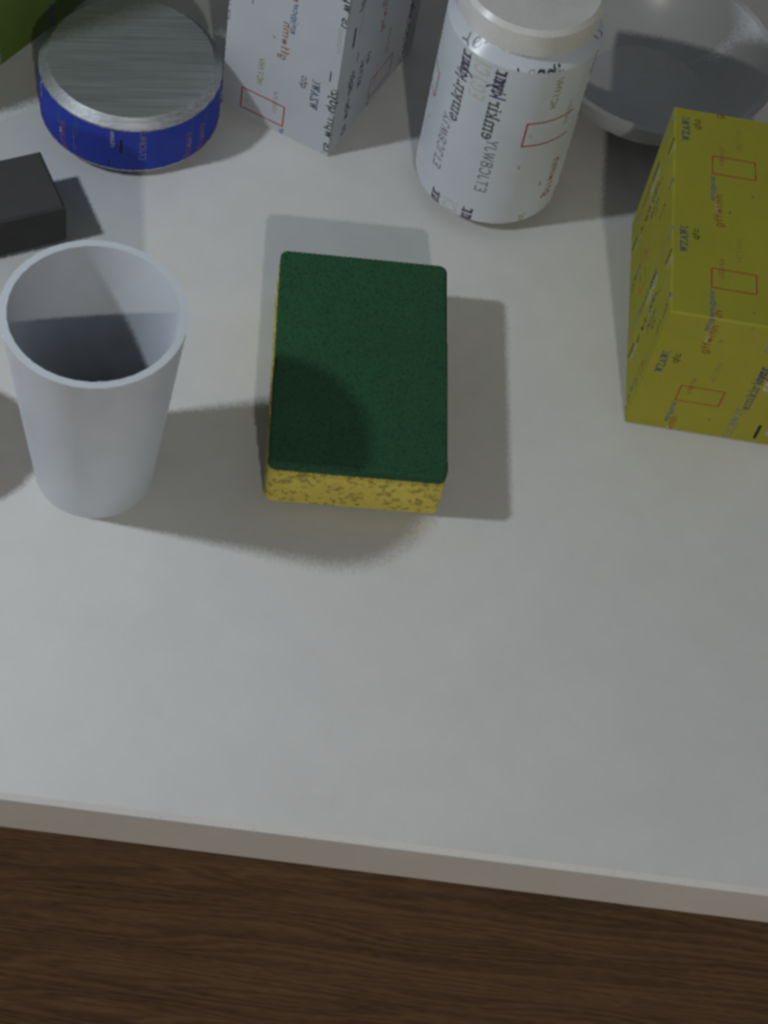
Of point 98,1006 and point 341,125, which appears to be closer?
point 341,125

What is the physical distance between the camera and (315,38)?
2.725ft

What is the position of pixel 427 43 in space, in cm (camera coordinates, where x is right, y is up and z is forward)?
(2.2, 23.7, 93.6)

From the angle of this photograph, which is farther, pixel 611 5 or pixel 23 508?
pixel 611 5

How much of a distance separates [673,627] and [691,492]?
7.0cm

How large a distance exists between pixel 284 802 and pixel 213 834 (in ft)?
0.097

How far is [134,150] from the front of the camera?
2.778ft

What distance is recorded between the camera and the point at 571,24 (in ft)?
2.553

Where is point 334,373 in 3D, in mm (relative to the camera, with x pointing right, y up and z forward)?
(-21, 58, 779)

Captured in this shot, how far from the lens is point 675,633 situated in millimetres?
767

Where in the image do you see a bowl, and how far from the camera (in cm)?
(675, 65), 94.5 cm

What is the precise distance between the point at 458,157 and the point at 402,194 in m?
0.047

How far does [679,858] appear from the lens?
71.3 cm

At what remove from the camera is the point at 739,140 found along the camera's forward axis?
0.815 m

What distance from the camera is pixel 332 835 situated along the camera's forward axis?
27.54 inches

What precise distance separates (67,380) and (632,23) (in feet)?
1.386

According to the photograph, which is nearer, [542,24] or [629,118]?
[542,24]

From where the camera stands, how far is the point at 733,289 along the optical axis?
0.768 meters

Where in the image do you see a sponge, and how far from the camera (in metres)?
[358, 384], 0.777 metres
